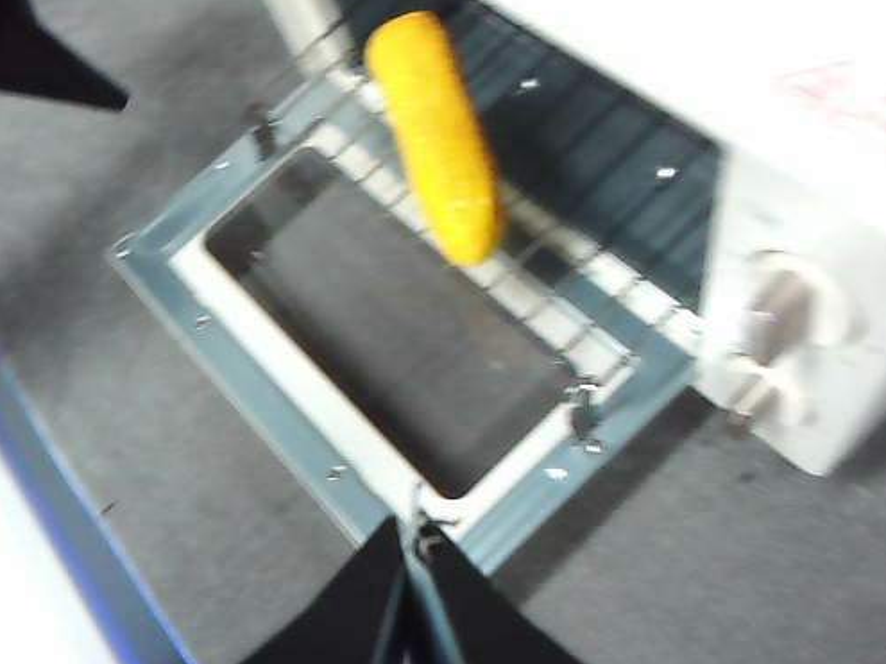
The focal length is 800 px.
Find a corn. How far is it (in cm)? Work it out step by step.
Pixel: (410, 59)
Opposite edges: (400, 153), (479, 124)
Span in pixels = √((479 − 400)² + (153 − 124)²) = 84 px
Actual span ≈ 3.8 cm
Depth = focal length × actual span ÷ span in pixels = 800 × 3.8 ÷ 84 = 36.2 cm
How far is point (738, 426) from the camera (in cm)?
30.2
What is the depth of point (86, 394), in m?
0.487
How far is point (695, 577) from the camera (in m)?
0.363
